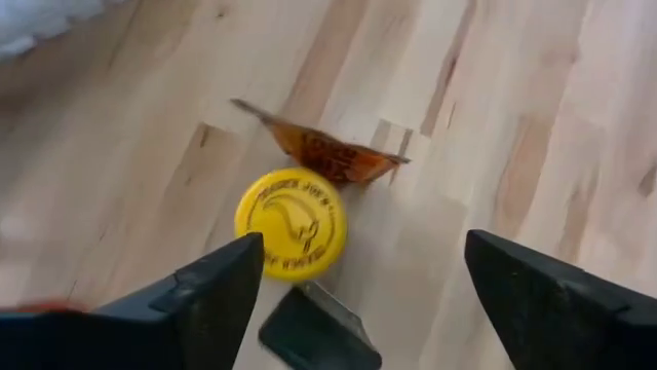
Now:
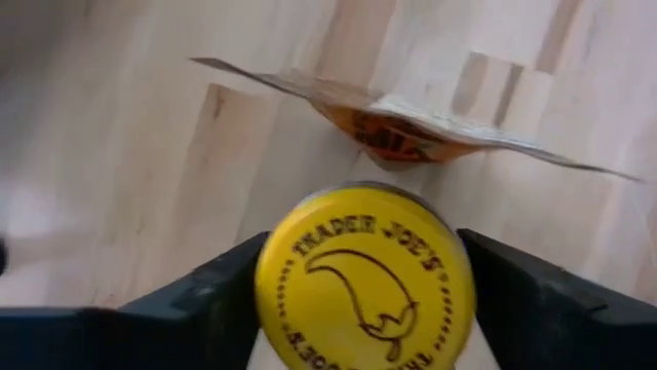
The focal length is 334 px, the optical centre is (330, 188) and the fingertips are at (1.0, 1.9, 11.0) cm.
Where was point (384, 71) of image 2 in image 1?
[324, 126]
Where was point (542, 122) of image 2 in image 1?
[423, 168]
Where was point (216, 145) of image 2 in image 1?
[198, 166]
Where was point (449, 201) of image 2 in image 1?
[364, 217]
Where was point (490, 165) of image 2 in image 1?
[392, 193]
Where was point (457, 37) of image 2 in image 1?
[372, 107]
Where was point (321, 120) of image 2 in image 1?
[280, 154]
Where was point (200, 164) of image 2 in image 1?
[185, 182]
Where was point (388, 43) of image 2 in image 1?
[328, 107]
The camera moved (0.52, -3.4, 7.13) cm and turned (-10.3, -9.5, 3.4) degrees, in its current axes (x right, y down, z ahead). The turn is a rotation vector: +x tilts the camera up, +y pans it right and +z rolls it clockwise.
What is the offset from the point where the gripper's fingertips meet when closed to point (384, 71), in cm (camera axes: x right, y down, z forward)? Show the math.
Same point in image 1: (324, 126)
Lens distortion: small
Without the rotation = (324, 126) rotated by (10.3, 9.5, -3.4) degrees = (375, 59)
Disparity in y = 59 - 71 = -12 px
Pixels from centre = 59 - 188 = -129 px
Depth = (focal length * move down - pixels from centre * move ahead) / disparity = (334 * (-3.4) - (-129) * 7.13) / (-12) = (-1135.6 - (-919.77)) / (-12) = -215.83 / (-12) = 18.0 cm
Right of the camera = (x - centre x) * depth / focal length = (384 - 330) * 18.0 / 334 = 2.9 cm
Down from the camera = (y - centre y) * depth / focal length = (71 - 188) * 18.0 / 334 = -6.3 cm
Offset = (right, down, depth) - fingertips = (2.9, -6.3, 18.0) - (1.0, 1.9, 11.0) = (1.9, -8.2, 7.0) cm
Would closing now pinch that exact spot? no
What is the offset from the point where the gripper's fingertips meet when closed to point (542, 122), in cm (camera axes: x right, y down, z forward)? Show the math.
Same point in image 1: (423, 168)
Lens distortion: small
Without the rotation = (423, 168) rotated by (10.3, 9.5, -3.4) degrees = (487, 95)
Disparity in x = 487 - 542 = -55 px
Pixels from centre = 487 - 330 = 157 px
Depth = (focal length * move right - pixels from centre * move ahead) / disparity = (334 * 0.52 - 157 * 7.13) / (-55) = (173.68 - 1119.41) / (-55) = -945.73 / (-55) = 17.2 cm
Right of the camera: about 11.1 cm
Down from the camera: about -3.4 cm
Offset = (right, down, depth) - fingertips = (11.1, -3.4, 17.2) - (1.0, 1.9, 11.0) = (10.1, -5.3, 6.2) cm
Would closing now pinch that exact spot? no
